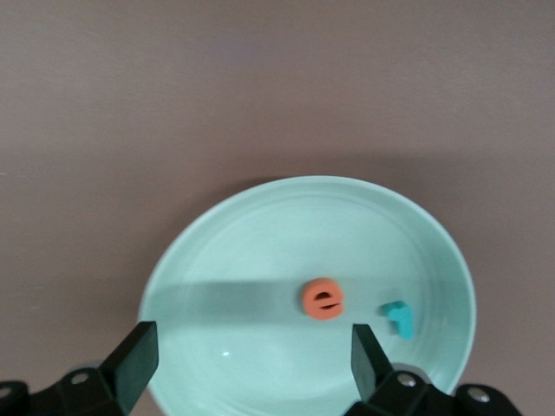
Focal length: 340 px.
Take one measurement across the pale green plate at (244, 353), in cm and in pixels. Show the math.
True span ≈ 18.8 cm
Opposite edges: (144, 295), (473, 295)
Span in pixels = 473 - 144 = 329 px
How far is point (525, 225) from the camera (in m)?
0.216
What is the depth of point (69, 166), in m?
0.189
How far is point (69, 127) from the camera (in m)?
0.184
